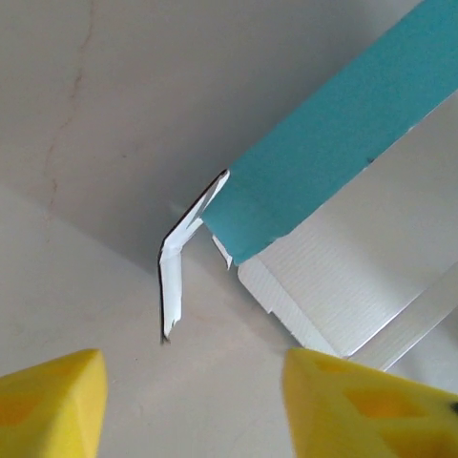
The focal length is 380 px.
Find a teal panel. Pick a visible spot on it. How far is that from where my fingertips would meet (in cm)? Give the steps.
Where the fingertips would meet: at (193, 368), depth ≈ 9.4 cm
Teal panel: at (340, 144), depth ≈ 10.6 cm
Forward = object depth − fingertip depth = 10.6 − 9.4 = 1.2 cm
Right of the fingertips ≈ 4.2 cm
Down from the fingertips ≈ -5.9 cm
Straight-line distance = √(forward² + right² + down²) = √(1.2² + 4.2² + (-5.9)²) = 7.3 cm
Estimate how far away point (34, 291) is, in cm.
21.1
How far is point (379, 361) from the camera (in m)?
0.29
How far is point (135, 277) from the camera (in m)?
0.23
